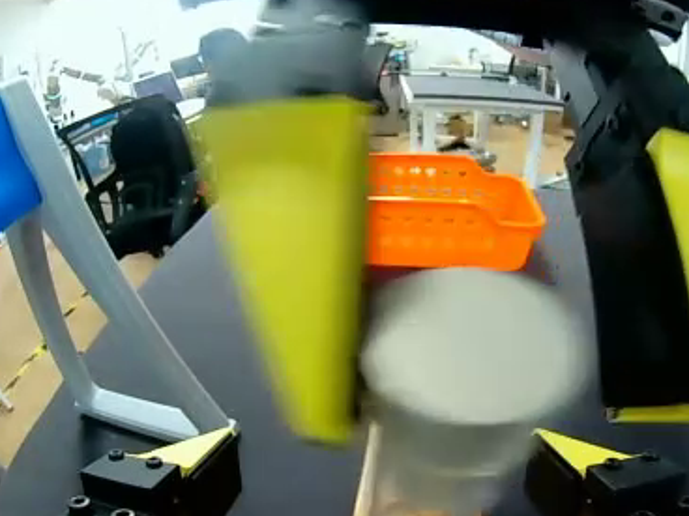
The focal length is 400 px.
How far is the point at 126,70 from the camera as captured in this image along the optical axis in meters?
2.456

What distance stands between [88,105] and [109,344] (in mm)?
3473

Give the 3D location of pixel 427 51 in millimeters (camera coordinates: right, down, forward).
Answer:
(972, -2594, 4393)

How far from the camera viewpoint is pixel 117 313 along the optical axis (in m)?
0.196

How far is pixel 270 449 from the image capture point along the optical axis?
0.261m

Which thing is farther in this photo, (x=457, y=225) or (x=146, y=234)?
(x=146, y=234)

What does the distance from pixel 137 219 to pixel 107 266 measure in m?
1.217

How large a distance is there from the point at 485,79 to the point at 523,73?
2498 millimetres

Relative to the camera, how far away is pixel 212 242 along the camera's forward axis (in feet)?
1.763

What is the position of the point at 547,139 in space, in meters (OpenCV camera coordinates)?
(2.139, -1.322, 3.741)

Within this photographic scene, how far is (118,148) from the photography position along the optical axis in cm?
114.7

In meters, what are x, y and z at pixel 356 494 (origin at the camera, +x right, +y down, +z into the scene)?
(0.005, 0.153, 0.225)

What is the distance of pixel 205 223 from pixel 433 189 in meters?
0.346

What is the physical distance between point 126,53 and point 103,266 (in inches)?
119.02

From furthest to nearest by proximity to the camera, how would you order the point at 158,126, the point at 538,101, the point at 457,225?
the point at 538,101
the point at 158,126
the point at 457,225

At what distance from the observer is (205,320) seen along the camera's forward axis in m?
0.392

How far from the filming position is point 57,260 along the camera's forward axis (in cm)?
231.7

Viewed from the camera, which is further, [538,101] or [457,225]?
[538,101]

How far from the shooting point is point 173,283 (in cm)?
45.8

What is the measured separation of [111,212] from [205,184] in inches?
14.91

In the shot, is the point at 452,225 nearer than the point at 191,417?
No

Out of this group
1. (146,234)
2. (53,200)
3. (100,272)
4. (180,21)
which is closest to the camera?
(53,200)

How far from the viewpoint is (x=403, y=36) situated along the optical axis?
4.310 metres
